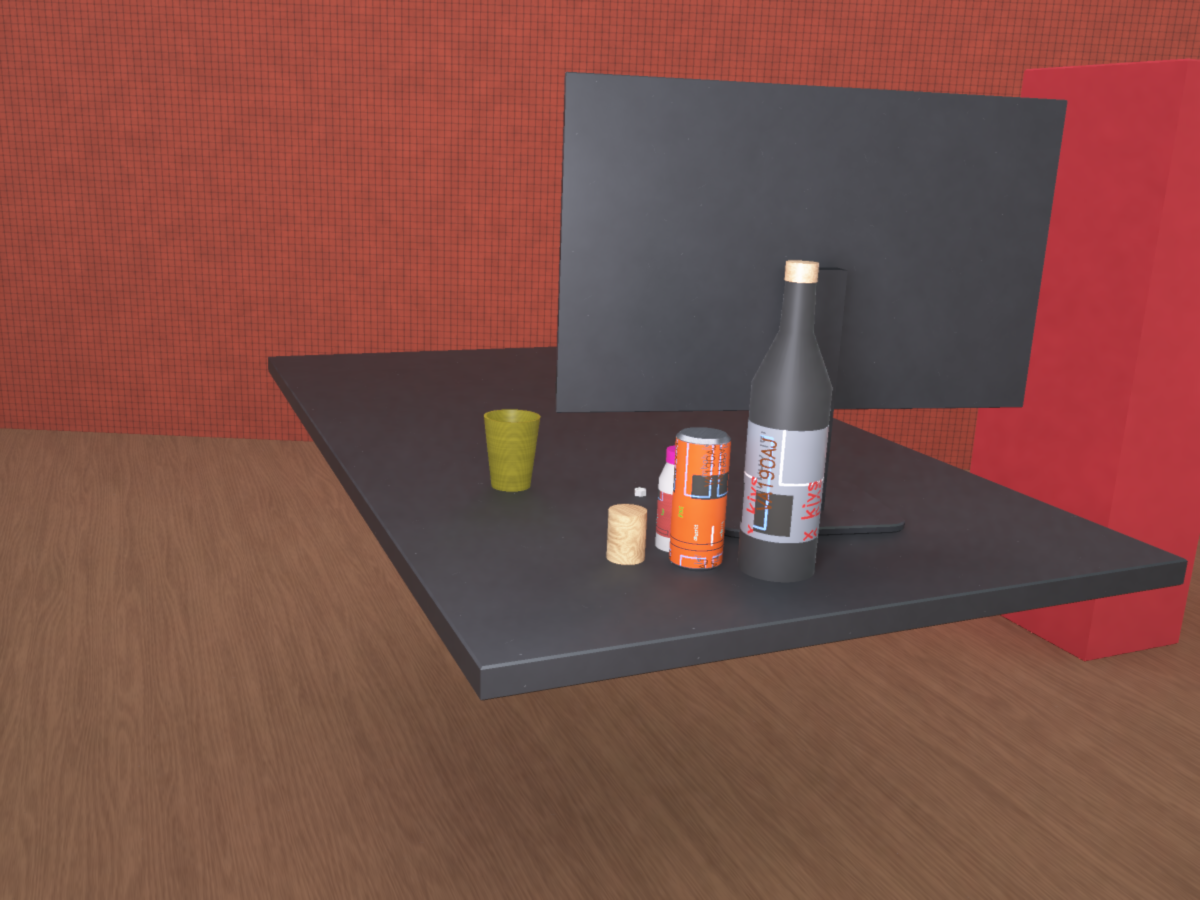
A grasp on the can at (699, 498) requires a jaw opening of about 0.052 m.
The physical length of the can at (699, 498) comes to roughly 0.140 m.
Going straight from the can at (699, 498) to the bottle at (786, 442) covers 0.099 m.
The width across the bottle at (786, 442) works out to 0.073 m.
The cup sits 1.269 m from the camera.
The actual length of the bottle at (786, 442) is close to 0.303 m.
